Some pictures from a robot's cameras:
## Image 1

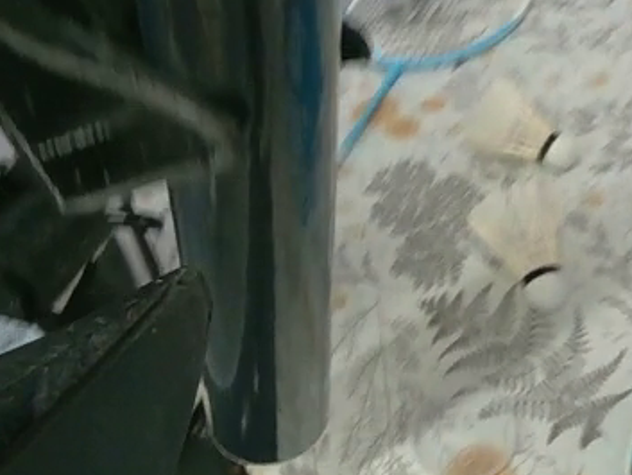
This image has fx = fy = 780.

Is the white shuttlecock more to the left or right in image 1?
Right
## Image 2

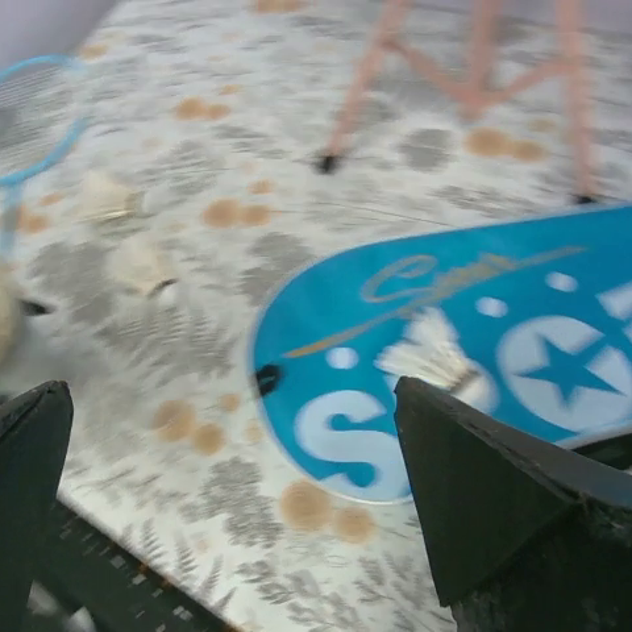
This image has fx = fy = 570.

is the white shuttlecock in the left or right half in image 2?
Left
